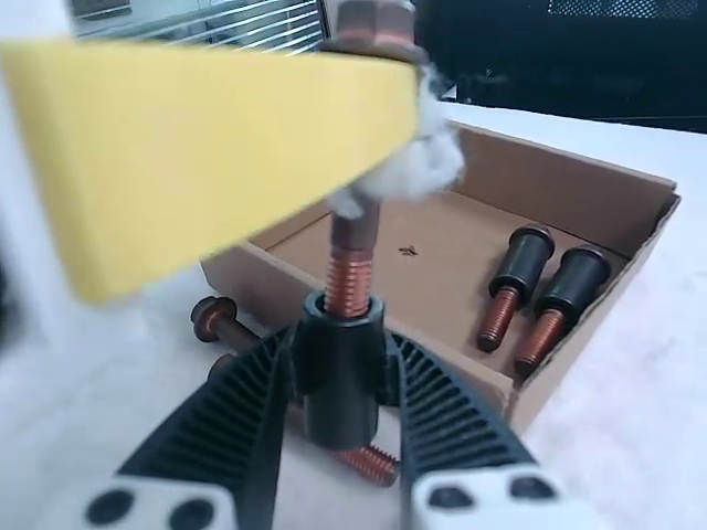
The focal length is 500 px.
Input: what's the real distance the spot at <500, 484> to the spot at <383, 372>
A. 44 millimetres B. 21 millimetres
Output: A
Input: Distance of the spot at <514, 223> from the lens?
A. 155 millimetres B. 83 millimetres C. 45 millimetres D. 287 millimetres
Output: D
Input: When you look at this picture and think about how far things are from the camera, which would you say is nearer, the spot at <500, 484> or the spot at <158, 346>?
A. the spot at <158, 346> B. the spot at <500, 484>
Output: B
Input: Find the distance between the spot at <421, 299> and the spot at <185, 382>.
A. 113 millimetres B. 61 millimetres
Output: A
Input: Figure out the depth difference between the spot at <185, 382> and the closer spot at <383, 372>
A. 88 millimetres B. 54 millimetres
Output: A
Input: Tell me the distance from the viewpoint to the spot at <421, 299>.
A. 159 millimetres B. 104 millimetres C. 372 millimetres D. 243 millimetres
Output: D
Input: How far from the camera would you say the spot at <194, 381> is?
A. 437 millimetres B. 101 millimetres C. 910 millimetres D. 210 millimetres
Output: D
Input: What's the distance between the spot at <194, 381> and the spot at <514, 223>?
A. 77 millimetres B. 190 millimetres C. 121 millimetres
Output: B
